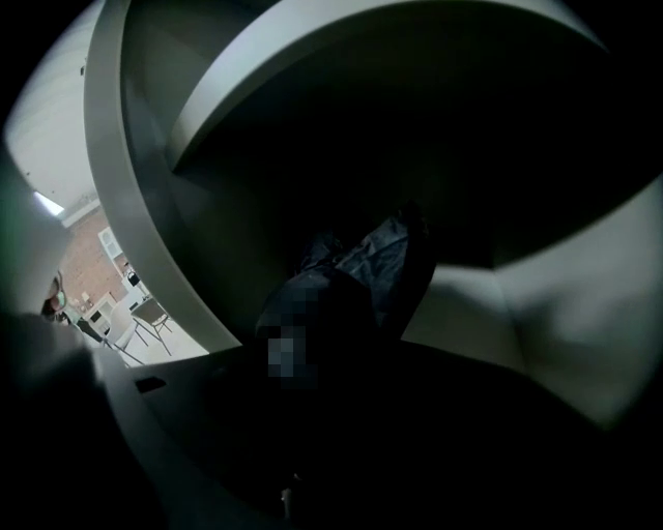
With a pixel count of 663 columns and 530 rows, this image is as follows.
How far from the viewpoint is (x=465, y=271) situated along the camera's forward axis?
0.615ft

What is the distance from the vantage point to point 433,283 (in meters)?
0.191

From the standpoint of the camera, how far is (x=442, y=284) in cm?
18.5

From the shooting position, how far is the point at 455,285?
0.177 metres

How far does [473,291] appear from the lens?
15.8 centimetres

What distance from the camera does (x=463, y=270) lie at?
19.0 cm
